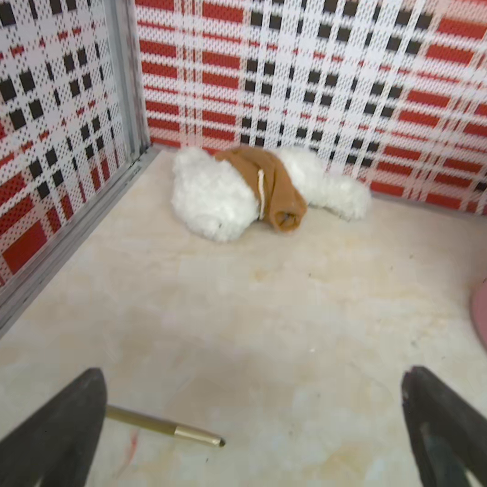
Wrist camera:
the plush toy at (235, 188) depth along approach from fingertips: 12 in.
sideways offset of the plush toy at (235, 188) from fingertips: Left 1 in.
the gold pen at (180, 431) depth along approach from fingertips: 4 in.
the gold pen at (180, 431) lateral side vs the fingertips: Left.
gripper-frame up/down to the gold pen at (180, 431): Down 8 in.
